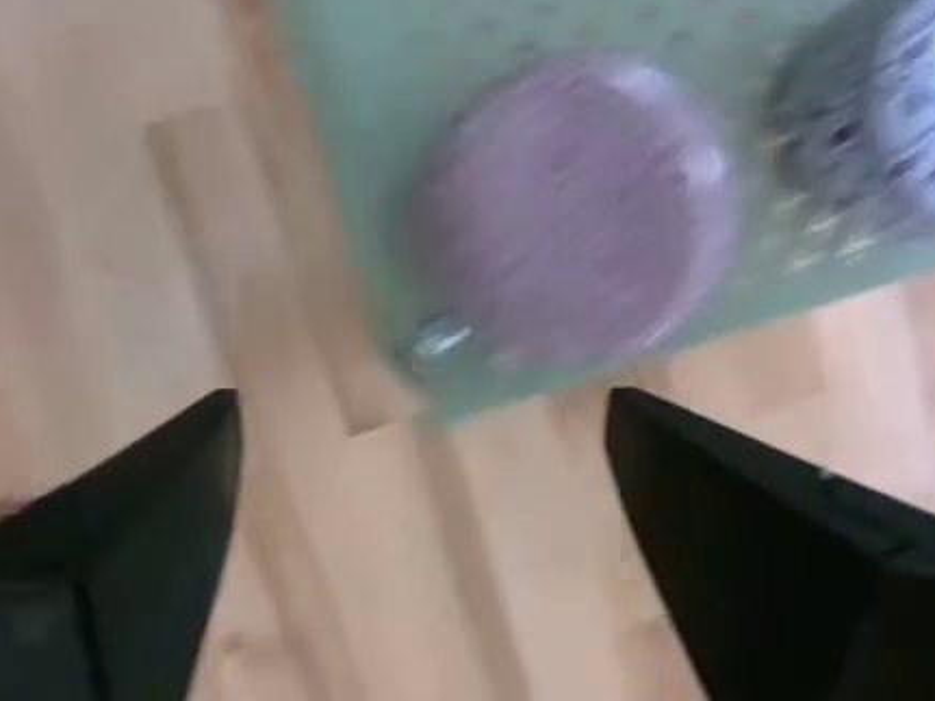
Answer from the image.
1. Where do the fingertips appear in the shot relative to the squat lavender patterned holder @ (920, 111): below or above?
below
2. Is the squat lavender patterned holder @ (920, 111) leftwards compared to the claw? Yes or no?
no
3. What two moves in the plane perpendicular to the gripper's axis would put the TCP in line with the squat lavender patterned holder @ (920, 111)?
9.9 cm to the right, 4.3 cm up
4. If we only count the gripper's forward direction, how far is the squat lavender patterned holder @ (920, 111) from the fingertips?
4.9 cm
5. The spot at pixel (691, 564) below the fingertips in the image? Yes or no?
yes
